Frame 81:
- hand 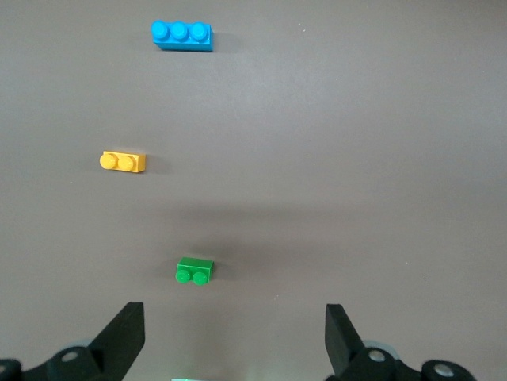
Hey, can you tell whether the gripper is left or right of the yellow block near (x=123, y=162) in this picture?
right
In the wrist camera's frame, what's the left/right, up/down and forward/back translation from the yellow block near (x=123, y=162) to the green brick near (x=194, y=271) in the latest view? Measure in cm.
right: 11.5; down: 20.2; forward: 4.6
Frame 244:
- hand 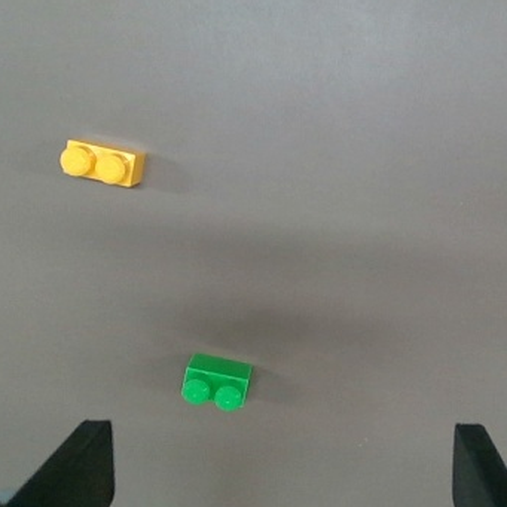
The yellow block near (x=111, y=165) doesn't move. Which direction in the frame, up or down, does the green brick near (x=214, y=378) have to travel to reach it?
up
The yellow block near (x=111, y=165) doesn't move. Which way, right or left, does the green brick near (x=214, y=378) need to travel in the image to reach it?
left
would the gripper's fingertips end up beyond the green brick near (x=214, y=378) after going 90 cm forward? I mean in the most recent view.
Yes
